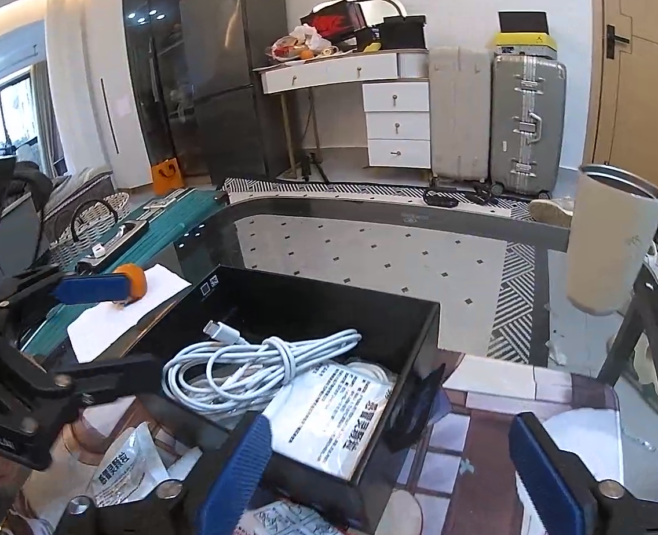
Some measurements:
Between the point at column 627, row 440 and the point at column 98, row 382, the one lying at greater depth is the point at column 627, row 440.
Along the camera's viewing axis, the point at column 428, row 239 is 43.3 centimetres out.
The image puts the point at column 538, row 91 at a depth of 125.8 centimetres.
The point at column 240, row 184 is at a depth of 231.2 centimetres.
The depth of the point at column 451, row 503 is 15.7 centimetres.
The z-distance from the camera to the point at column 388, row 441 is 14.3 centimetres.
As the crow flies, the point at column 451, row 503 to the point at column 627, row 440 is 13.7 centimetres.
